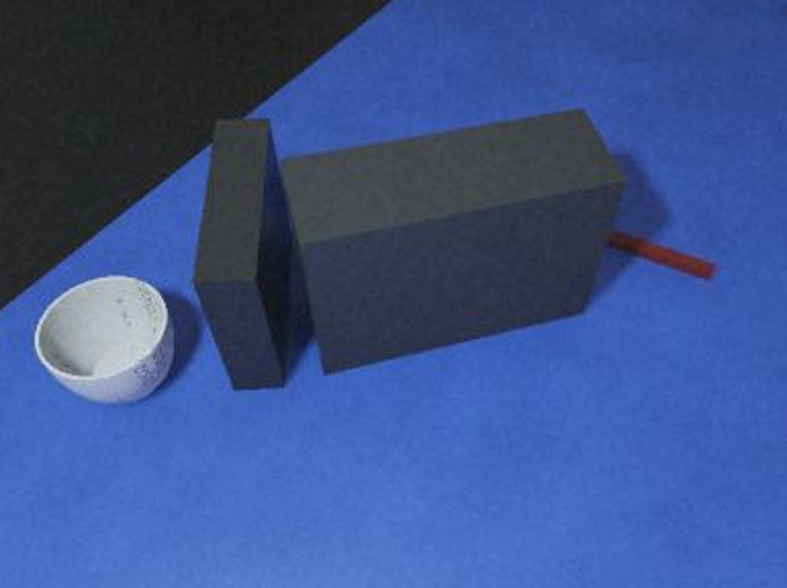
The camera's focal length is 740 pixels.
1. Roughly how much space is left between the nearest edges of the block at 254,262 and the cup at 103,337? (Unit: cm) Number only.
2.9
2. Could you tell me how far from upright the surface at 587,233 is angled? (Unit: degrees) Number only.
0
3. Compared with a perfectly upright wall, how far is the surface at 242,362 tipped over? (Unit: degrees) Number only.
0
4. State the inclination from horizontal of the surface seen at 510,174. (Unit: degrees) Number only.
0
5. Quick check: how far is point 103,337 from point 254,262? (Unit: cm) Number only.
15.1
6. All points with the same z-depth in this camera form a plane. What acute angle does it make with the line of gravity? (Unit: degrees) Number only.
54
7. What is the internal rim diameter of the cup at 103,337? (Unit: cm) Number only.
6.6
